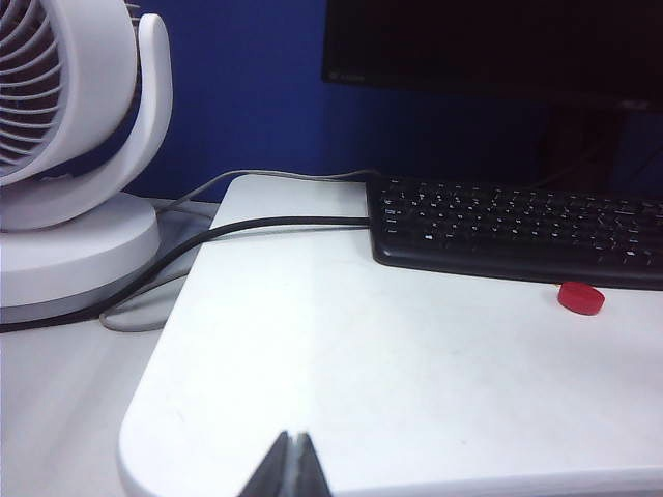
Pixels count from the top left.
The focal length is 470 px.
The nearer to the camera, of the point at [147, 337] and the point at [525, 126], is the point at [147, 337].
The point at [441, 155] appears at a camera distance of 62 cm.
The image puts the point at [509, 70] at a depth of 45 cm.
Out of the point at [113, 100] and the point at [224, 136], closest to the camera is the point at [113, 100].
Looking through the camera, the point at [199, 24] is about 54 cm away.
